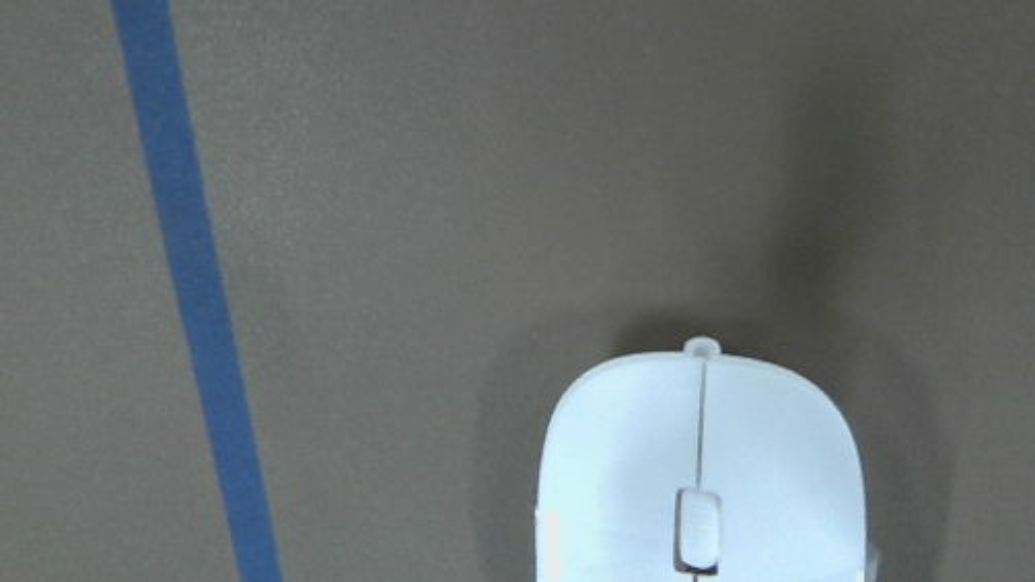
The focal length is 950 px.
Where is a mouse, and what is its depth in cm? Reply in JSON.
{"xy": [702, 529], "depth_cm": 16.0}
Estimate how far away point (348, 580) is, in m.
0.21
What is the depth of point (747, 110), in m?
0.15
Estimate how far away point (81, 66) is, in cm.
16.6
